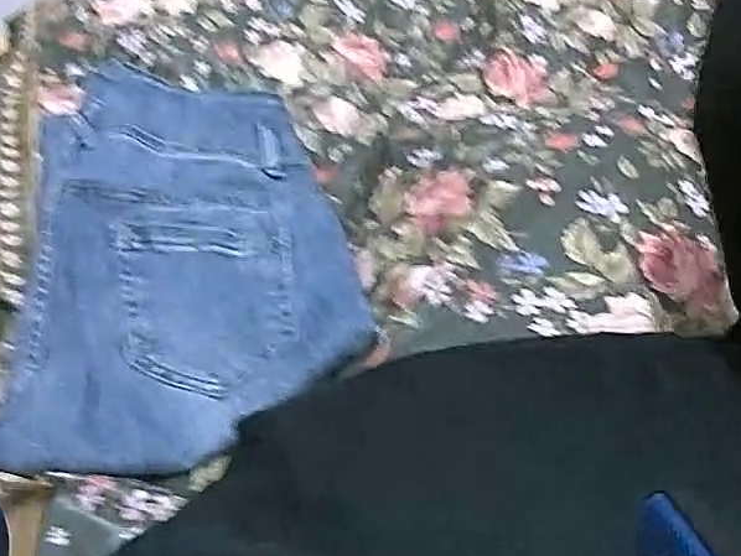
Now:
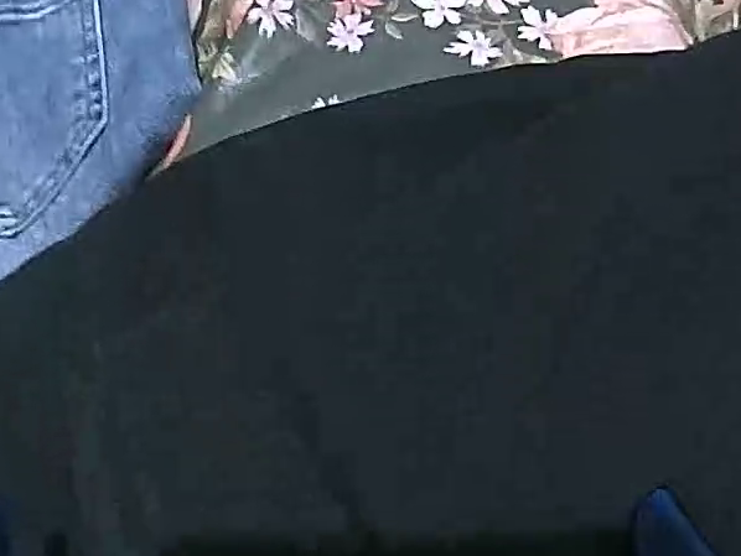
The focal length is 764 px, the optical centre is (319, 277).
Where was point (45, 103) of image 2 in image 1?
[246, 317]
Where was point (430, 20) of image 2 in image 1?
[521, 310]
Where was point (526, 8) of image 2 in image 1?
[573, 310]
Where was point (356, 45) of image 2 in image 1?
[482, 319]
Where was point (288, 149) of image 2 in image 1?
[453, 362]
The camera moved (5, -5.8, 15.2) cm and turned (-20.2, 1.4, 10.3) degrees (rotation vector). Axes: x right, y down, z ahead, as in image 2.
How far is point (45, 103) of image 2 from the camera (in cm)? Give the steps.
In image 1: (246, 317)
Lens distortion: too large to triangulate
Depth by eye: about 30.3 cm
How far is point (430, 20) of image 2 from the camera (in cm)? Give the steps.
In image 1: (521, 310)
Lens distortion: too large to triangulate
Depth by eye: about 18.8 cm
